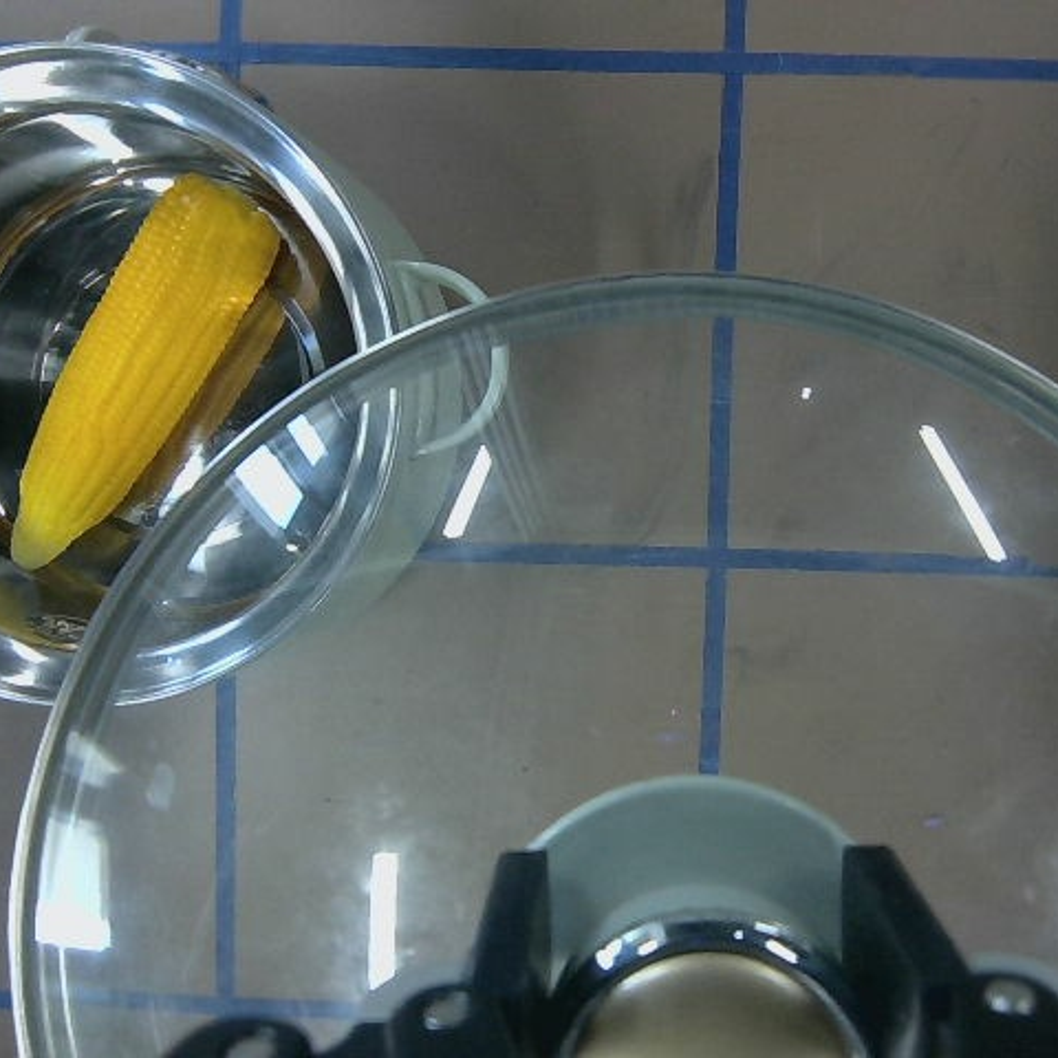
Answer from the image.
If a printer prints this photo starting from its top edge, which of the corn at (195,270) or the lid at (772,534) gets printed first? -> The corn.
With a horizontal ruler's zero at the left edge of the photo, which has the larger reading, the corn or the lid? -> The lid.
Suppose the lid is rotated so it points at the corn. Does it then point right or left in the camera's view? -> Left.
